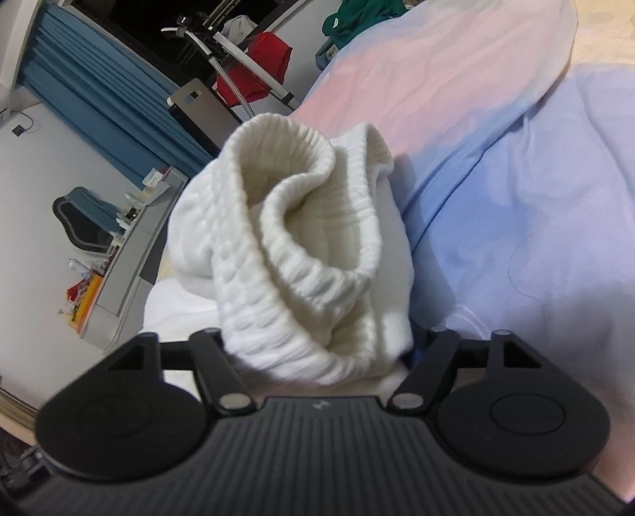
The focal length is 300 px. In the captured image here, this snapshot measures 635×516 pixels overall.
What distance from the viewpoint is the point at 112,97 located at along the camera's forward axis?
1544mm

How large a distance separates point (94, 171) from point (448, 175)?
2557 millimetres

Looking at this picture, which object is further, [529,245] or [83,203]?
[83,203]

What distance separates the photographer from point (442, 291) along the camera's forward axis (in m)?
0.162

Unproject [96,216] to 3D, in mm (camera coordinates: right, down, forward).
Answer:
(-1675, -231, 1689)

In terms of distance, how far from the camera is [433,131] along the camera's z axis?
230 millimetres

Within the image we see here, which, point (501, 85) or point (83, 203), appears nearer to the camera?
point (501, 85)

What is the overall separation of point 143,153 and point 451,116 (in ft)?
7.770

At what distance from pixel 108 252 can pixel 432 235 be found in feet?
7.057

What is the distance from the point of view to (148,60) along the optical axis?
60.76 inches

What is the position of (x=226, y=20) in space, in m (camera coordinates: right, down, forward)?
(-0.776, -1.807, 1.726)

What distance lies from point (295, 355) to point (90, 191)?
2.455m

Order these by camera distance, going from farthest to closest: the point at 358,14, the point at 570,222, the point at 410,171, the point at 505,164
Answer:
the point at 358,14 > the point at 410,171 > the point at 505,164 > the point at 570,222

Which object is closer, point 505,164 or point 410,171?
point 505,164

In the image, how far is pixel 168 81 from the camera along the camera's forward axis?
1594 mm

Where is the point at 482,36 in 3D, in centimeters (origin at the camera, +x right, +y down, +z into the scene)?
(18.7, -25.0, 24.3)

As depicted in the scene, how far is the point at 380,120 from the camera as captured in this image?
0.297 m

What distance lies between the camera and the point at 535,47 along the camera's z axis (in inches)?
7.13

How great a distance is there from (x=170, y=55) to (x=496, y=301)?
2.536 meters

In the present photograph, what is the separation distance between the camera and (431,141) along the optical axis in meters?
0.225

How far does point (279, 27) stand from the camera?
1.340 m

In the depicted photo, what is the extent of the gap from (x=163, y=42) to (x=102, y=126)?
2.656 feet

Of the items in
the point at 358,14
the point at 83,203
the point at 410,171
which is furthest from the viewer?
the point at 83,203
